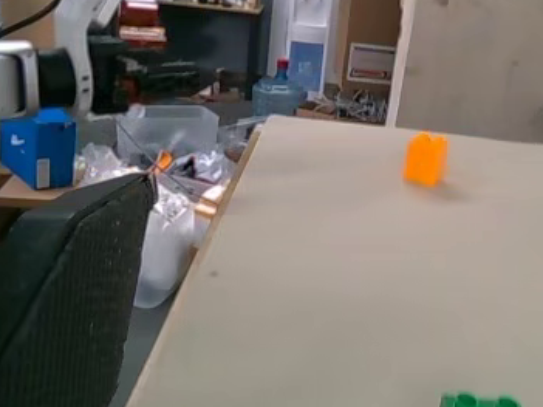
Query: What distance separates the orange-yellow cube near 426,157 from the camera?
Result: 557 millimetres.
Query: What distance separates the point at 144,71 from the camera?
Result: 516 millimetres.
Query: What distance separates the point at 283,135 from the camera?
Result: 664 millimetres.
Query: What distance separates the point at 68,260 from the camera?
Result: 74 millimetres.
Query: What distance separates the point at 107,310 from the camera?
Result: 85 millimetres.
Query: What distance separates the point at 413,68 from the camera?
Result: 1188 millimetres.
